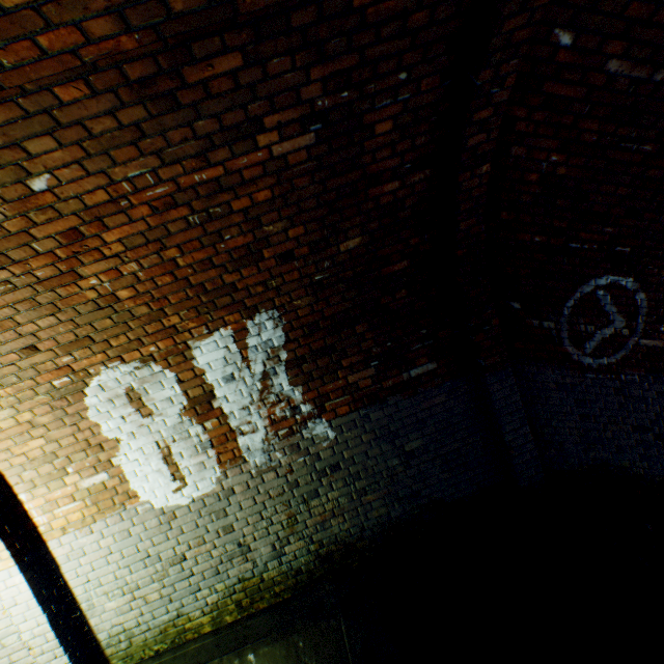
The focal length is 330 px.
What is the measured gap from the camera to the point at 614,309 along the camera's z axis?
3555 mm

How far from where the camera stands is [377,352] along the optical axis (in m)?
3.37

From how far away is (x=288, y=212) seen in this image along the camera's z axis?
2.54 metres

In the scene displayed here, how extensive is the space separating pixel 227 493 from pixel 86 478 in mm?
1343

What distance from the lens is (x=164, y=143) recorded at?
1866mm

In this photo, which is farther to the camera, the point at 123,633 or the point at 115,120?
the point at 123,633

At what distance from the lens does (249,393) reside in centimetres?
328

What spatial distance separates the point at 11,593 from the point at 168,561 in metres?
1.32

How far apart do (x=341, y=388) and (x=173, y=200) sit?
7.21 feet

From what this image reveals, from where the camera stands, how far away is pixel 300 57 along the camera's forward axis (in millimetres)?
1718

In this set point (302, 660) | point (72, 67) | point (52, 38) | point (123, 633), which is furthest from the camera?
point (123, 633)

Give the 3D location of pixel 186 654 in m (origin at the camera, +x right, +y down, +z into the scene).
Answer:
(-1.49, 3.29, 3.39)

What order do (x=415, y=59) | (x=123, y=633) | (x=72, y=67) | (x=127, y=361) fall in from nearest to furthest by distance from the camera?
(x=72, y=67)
(x=415, y=59)
(x=127, y=361)
(x=123, y=633)

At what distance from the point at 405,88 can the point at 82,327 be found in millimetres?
2945

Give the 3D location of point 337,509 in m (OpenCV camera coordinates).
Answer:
(0.06, 1.89, 3.53)

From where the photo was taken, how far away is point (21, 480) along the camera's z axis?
314 centimetres

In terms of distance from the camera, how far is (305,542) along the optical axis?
3.52 metres

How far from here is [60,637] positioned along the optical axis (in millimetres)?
3166

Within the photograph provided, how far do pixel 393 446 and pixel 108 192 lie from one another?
3.25 metres

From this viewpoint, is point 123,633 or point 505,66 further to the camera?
point 123,633

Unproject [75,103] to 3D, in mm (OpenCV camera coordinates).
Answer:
(-1188, -1058, 1536)

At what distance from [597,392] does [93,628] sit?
5.87 metres
